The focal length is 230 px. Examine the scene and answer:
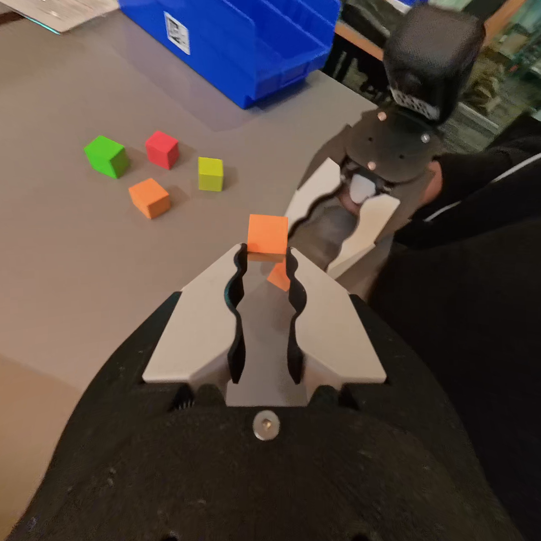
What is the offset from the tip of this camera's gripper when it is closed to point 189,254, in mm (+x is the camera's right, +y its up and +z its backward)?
(-84, 2, -82)

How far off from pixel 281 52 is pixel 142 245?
461 mm

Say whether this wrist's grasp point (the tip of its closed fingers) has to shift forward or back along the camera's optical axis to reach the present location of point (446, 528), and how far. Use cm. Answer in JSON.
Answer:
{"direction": "back", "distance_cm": 11.5}

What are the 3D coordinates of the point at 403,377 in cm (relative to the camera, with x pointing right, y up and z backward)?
(3.7, -3.0, -6.4)

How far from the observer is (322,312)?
0.280 ft

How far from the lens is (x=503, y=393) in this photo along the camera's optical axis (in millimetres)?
138

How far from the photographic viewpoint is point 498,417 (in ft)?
0.447

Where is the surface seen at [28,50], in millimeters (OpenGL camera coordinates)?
(-303, 276, -284)

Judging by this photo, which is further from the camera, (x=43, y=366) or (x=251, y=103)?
(x=251, y=103)

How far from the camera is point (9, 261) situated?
190mm

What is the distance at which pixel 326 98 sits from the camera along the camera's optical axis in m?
0.423

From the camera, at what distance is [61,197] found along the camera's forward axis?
0.223m

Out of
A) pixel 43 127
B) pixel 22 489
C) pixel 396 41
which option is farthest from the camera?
pixel 43 127

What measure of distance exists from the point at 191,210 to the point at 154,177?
2.29 inches

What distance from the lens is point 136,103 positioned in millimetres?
297

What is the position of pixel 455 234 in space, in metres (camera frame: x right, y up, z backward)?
(0.250, 0.049, -0.307)

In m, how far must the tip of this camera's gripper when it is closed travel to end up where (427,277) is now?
0.184

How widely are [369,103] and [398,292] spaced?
1.378 feet

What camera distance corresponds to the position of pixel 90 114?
0.271 m

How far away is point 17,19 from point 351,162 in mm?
477

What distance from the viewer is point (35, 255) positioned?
0.648 feet

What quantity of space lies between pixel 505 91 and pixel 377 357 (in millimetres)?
6176

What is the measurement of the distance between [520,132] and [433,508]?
90.5 centimetres

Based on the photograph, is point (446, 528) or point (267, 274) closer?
point (446, 528)

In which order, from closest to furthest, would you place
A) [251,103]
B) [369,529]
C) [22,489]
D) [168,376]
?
[369,529]
[168,376]
[22,489]
[251,103]

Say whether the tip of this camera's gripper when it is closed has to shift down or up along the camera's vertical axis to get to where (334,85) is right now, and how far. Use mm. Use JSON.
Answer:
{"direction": "up", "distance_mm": 351}

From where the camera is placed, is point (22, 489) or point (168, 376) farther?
point (22, 489)
